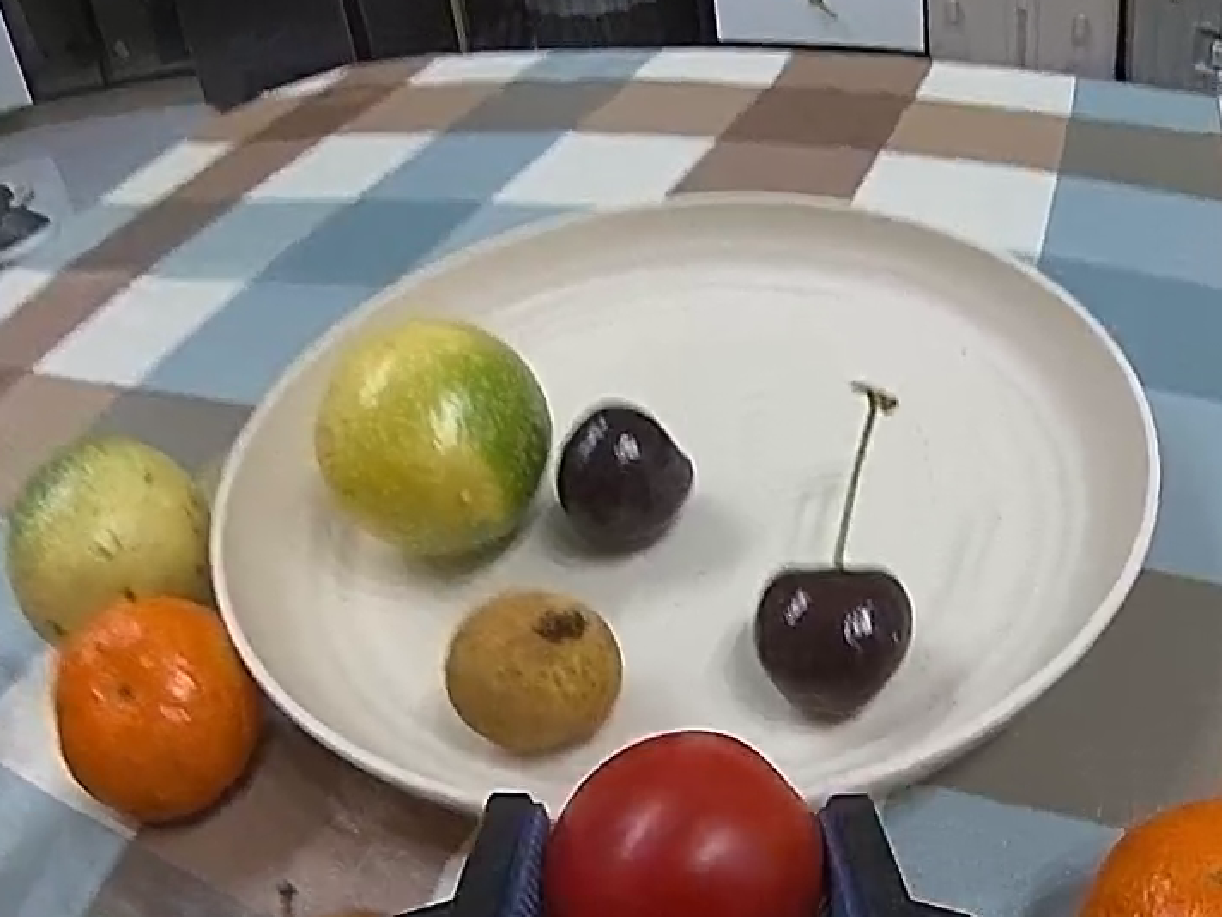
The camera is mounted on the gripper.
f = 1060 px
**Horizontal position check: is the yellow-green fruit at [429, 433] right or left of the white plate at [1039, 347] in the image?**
left

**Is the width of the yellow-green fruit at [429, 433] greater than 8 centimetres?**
no

